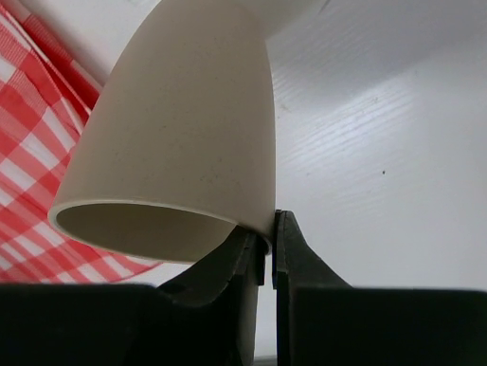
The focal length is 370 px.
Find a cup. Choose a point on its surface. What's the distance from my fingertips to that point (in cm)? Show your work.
Where the fingertips would meet: at (270, 217), depth ≈ 14.9 cm
Cup: at (187, 125), depth ≈ 11.5 cm
Ahead = object depth - fingertip depth = 11.5 - 14.9 = -3.4 cm
Right of the fingertips ≈ -2.4 cm
Down from the fingertips ≈ -3.3 cm
Total distance = sqrt(ahead^2 + right^2 + down^2) = sqrt((-3.4)^2 + (-2.4)^2 + (-3.3)^2) = 5.3 cm
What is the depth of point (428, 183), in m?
0.236
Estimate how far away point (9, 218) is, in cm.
39.0
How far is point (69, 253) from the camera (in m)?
0.405
